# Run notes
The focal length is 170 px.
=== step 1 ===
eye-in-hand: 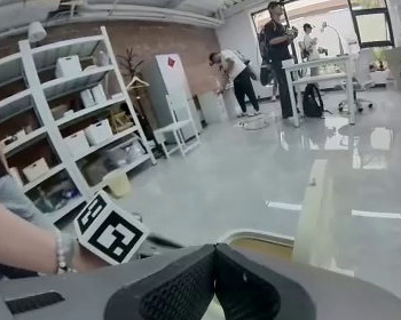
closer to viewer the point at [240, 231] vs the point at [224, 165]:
The point at [240, 231]
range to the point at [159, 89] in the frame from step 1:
2.74 m
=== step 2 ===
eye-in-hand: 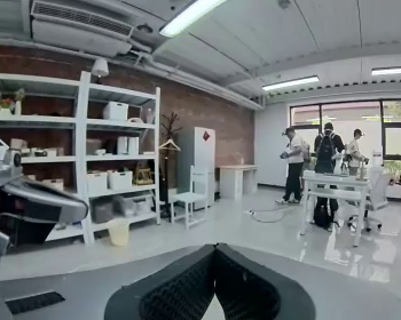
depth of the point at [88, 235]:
1.76 m
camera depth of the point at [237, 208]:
3.19 m
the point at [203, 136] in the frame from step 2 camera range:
3.05 m
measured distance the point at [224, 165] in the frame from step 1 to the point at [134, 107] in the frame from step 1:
1.81 m
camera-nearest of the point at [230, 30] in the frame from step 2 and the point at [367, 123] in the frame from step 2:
The point at [230, 30] in the frame from step 2
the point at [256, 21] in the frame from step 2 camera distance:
1.90 m
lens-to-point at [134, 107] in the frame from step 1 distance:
2.64 m
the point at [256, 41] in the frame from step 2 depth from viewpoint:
2.36 m
